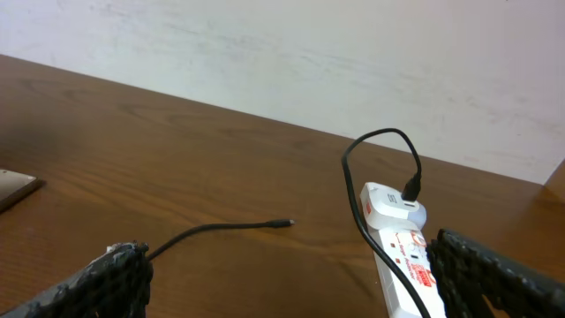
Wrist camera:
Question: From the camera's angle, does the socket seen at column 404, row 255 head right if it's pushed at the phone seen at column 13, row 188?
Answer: No.

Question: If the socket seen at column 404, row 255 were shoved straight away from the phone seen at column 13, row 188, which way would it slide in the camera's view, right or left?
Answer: Right.

